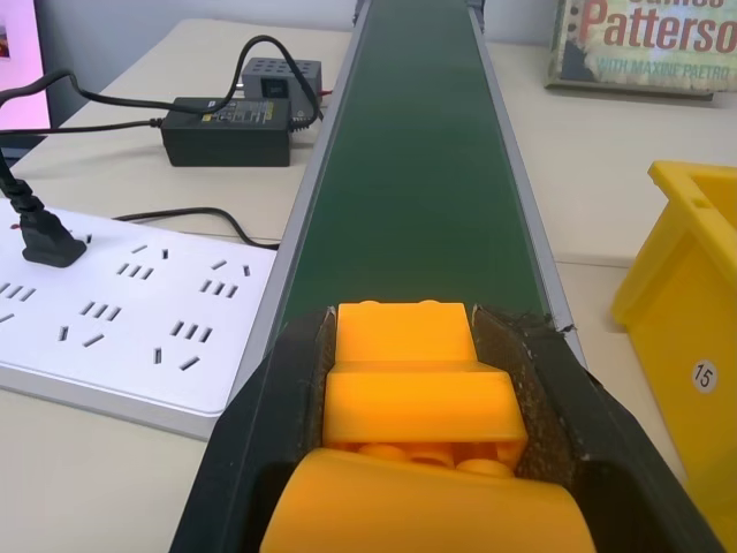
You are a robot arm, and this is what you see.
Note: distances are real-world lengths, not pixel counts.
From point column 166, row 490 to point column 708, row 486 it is 21.2 centimetres.
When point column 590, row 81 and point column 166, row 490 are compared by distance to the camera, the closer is point column 166, row 490.
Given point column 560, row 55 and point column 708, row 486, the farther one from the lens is point column 560, row 55.
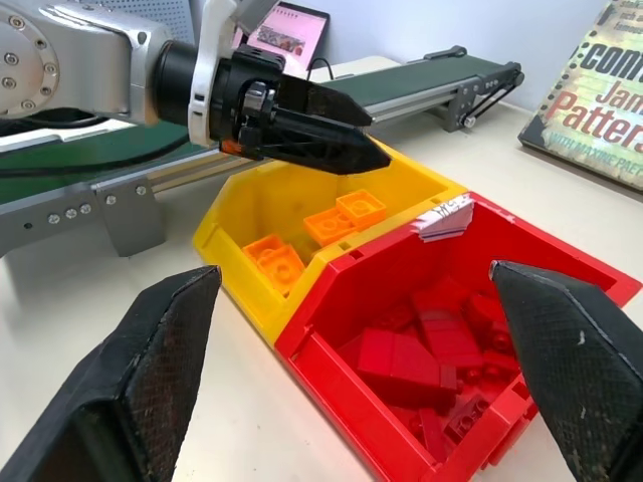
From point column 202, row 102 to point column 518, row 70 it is 58.1 centimetres.
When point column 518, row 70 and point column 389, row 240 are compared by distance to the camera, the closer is point column 389, row 240.
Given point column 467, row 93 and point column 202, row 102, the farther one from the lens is point column 467, row 93.
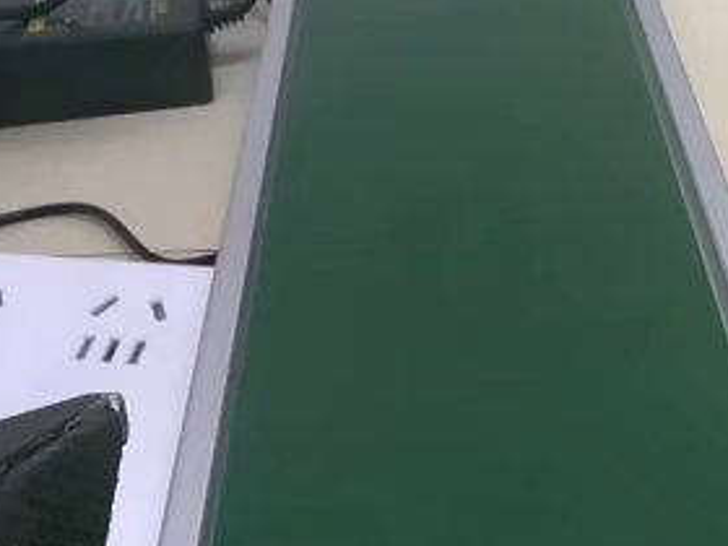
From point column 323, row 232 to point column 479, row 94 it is 6.1 centimetres.
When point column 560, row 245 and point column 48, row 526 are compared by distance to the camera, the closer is point column 48, row 526.
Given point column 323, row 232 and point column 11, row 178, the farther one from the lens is point column 11, row 178.
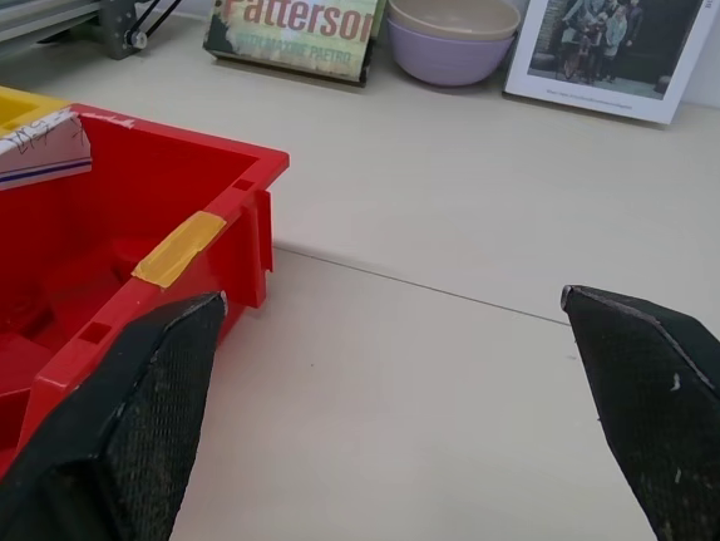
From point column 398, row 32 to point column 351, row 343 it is 38.9 centimetres.
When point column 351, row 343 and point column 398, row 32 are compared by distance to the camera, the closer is point column 351, row 343.
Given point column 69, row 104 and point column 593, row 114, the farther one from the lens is point column 593, row 114.
